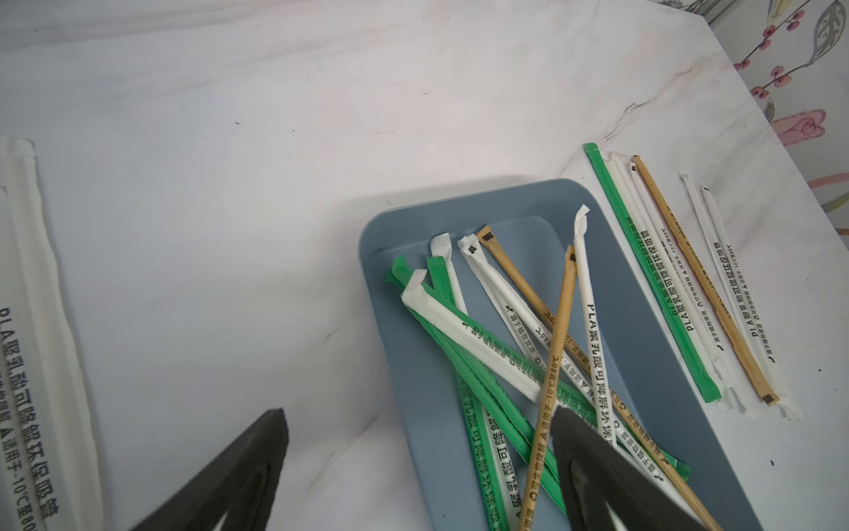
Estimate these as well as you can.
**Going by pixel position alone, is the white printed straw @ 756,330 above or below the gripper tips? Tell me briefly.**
In the shot, the white printed straw @ 756,330 is above the gripper tips.

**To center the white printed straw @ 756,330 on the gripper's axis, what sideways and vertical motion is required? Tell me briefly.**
Move 12.5 in right and 3.7 in down.

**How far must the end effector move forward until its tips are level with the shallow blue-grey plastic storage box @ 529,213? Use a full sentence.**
The fingertips would draw even with the shallow blue-grey plastic storage box after a forward move of 6.7 in.

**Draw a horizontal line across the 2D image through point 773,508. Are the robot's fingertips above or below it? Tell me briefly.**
In the 2D image, the robot's fingertips are above point 773,508.

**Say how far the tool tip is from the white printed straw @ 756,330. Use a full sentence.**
The white printed straw @ 756,330 lies roughly 14.4 in from the fingertips.

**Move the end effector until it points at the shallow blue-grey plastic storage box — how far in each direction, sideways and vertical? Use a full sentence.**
To point right at the shallow blue-grey plastic storage box, I need to shift 3.5 in right and 0.4 in up.

